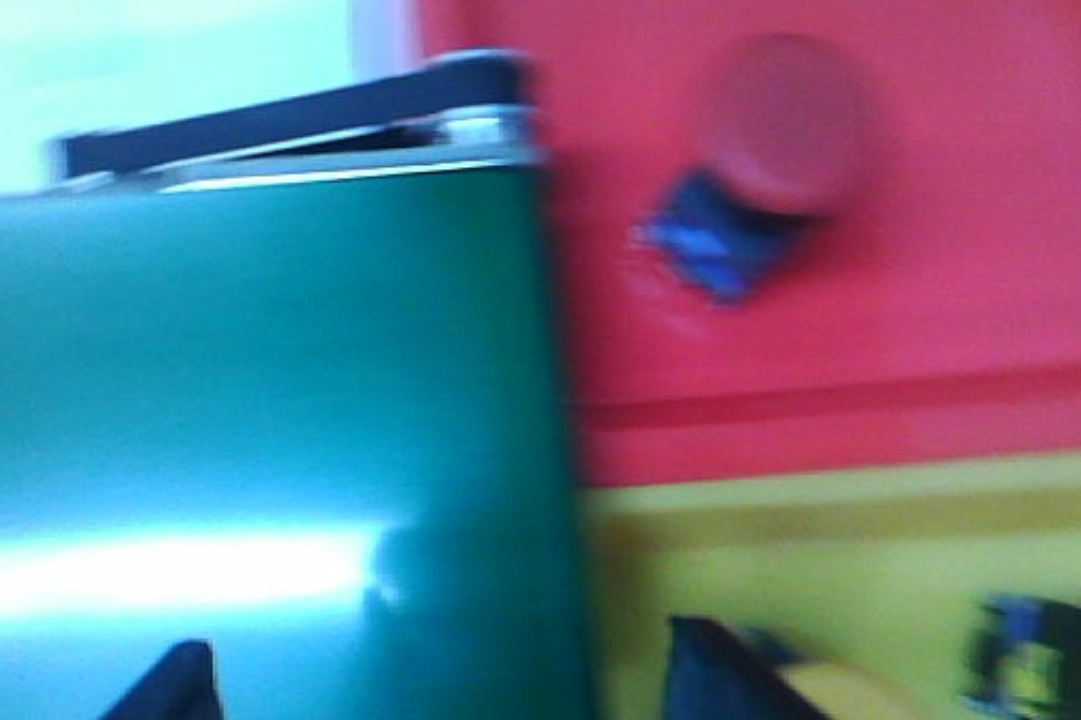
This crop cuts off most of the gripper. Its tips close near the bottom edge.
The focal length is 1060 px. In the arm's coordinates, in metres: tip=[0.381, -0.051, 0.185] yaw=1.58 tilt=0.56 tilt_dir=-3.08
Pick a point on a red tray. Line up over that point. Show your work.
Red tray: at (948, 321)
Going straight down, the gripper lands at: (477, 682)
Offset right in the picture ≈ 0.128 m
Offset up in the picture ≈ 0.089 m
Picture right, in the arm's axes = (cos(yaw), sin(yaw)) = (cos(1.58), sin(1.58)) = (-0.009, 1.000)
Picture up, in the arm's axes = (-sin(yaw), cos(yaw)) = (-1.000, -0.009)
Move = offset right · picture right + offset up · picture up = 0.128 · (-0.009, 1.000) + 0.089 · (-1.000, -0.009) = (-0.090, 0.127) m
Goal = tip + move = (0.381, -0.051) + (-0.090, 0.127) = (0.291, 0.076) m
Length of the move = √((-0.090)² + 0.127²) = 0.156 m
Lined up before the move (within 0.02 m)? 0.156 ≥ 0.02, so no
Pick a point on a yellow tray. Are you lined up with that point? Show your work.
Yellow tray: at (862, 566)
Going straight down, the gripper lands at: (477, 682)
Offset right in the picture ≈ 0.100 m
Offset up in the picture ≈ 0.025 m
Picture right, in the arm's axes = (cos(yaw), sin(yaw)) = (cos(1.58), sin(1.58)) = (-0.009, 1.000)
Picture up, in the arm's axes = (-sin(yaw), cos(yaw)) = (-1.000, -0.009)
Move = offset right · picture right + offset up · picture up = 0.100 · (-0.009, 1.000) + 0.025 · (-1.000, -0.009) = (-0.026, 0.100) m
Goal = tip + move = (0.381, -0.051) + (-0.026, 0.100) = (0.355, 0.049) m
Length of the move = √((-0.026)² + 0.100²) = 0.103 m
Lined up (within 0.02 m)? 0.103 ≥ 0.02, so no
